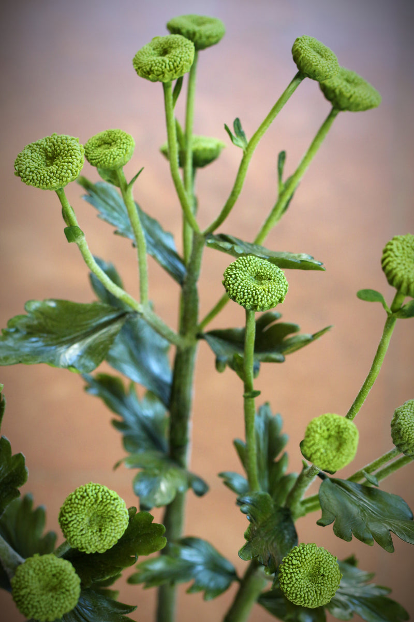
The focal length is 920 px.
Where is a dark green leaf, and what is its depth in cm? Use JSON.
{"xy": [262, 252], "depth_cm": 17.9}
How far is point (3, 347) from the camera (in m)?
0.184
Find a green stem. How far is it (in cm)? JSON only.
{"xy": [249, 402], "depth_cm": 17.8}
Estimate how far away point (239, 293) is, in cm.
15.8
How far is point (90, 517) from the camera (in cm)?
15.4
